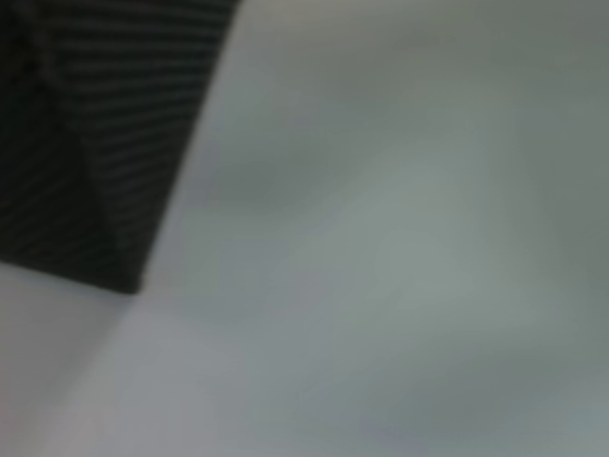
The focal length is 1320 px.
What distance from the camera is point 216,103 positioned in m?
0.254

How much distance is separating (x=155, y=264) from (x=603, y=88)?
0.301 ft

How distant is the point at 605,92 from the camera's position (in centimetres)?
25.3

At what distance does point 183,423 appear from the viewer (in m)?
0.230

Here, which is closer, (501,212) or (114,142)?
(114,142)

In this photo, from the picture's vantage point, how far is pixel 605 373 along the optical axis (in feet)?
0.760

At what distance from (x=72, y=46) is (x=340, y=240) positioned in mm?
86

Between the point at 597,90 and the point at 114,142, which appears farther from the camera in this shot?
the point at 597,90

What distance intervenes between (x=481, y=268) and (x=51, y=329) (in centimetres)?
7.7

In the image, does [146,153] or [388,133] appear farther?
[388,133]

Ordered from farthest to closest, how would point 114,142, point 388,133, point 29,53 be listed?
point 388,133
point 114,142
point 29,53

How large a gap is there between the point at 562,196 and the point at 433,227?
2.5 cm

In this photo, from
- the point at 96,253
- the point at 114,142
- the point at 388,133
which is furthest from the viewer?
the point at 388,133

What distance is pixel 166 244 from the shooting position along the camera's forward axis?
0.242 metres

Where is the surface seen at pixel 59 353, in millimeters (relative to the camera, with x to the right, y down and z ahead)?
(-42, 22, 235)

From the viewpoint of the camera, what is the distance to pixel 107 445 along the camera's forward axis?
0.228 m

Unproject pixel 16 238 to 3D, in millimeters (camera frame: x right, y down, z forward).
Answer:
(-48, 2, 225)

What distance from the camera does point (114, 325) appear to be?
0.776 feet

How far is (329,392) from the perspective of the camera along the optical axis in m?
0.231

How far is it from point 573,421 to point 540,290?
25 mm

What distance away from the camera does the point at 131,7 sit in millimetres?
188

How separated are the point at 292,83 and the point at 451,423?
73 millimetres

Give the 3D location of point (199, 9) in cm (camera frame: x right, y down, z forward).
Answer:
(-1.8, -3.8, 23.0)
